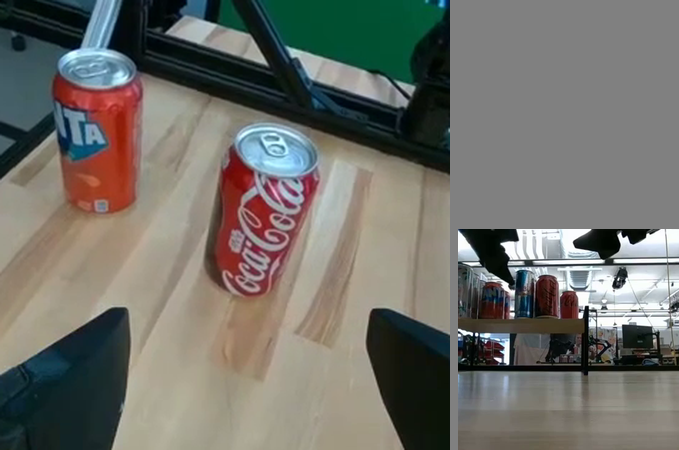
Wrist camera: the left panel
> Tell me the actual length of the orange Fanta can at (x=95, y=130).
Around 126 millimeters long.
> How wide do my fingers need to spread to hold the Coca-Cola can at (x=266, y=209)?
Probably around 57 millimeters.
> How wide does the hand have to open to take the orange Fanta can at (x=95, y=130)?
Looks like 62 millimeters.
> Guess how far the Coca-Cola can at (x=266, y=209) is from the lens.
That's 291 millimeters.
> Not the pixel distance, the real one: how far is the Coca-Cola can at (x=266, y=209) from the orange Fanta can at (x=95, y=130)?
Best guess: 139 millimeters.
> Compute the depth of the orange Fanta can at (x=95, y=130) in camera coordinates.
Looks like 332 millimeters.
